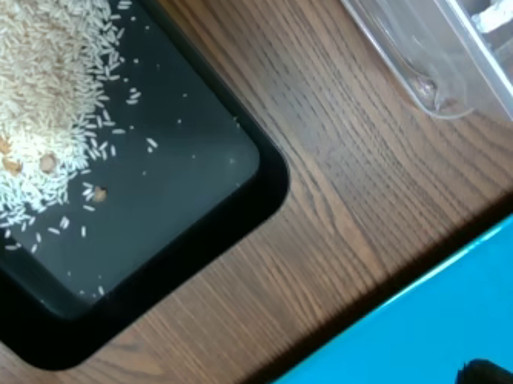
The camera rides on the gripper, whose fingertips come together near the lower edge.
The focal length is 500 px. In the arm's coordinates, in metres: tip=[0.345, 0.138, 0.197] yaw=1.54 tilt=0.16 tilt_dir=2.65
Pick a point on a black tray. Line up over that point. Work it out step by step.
Black tray: at (195, 192)
Spot straight below the gripper: (194, 152)
Offset right in the picture: about 0.001 m
Offset up in the picture: about -0.024 m
Picture right, in the arm's axes = (cos(yaw), sin(yaw)) = (cos(1.54), sin(1.54)) = (0.031, 1.000)
Picture up, in the arm's axes = (-sin(yaw), cos(yaw)) = (-1.000, 0.031)
Move = offset right * picture right + offset up * picture up = 0.001 * (0.031, 1.000) + (-0.024) * (-1.000, 0.031) = (0.024, 0.000) m
Goal = tip + move = (0.345, 0.138) + (0.024, 0.000) = (0.369, 0.138) m
Length of the move = sqrt(0.024^2 + 0.000^2) = 0.024 m
Already lined up (within 0.02 m)? 0.024 >= 0.02, so no
